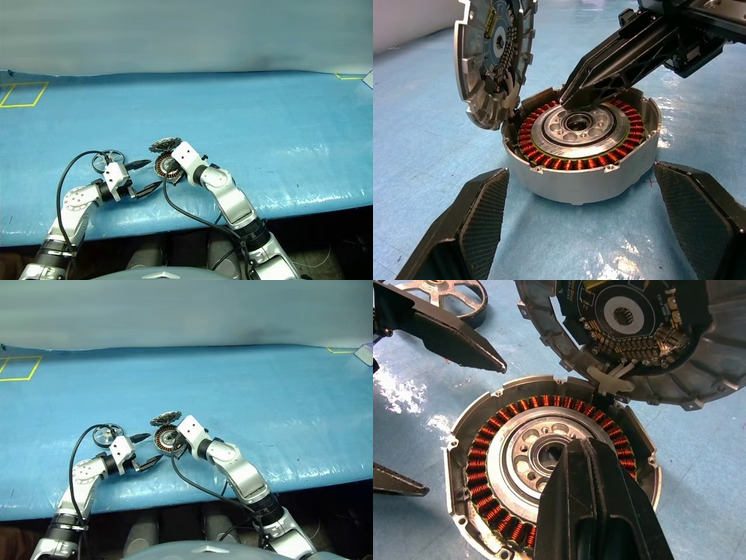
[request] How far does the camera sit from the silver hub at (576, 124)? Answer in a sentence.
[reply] The silver hub at (576, 124) lies at roughly 14.0 centimeters from the camera.
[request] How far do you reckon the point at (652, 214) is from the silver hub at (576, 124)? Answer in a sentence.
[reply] From the point at (652, 214) to the silver hub at (576, 124) it is 6.4 centimeters.
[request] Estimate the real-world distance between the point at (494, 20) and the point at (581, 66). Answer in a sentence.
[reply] As the crow flies, the point at (494, 20) to the point at (581, 66) is 5.9 centimeters.
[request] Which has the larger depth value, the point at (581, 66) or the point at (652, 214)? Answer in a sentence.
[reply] From the camera's viewpoint, the farther of the point at (581, 66) and the point at (652, 214) is the point at (581, 66).
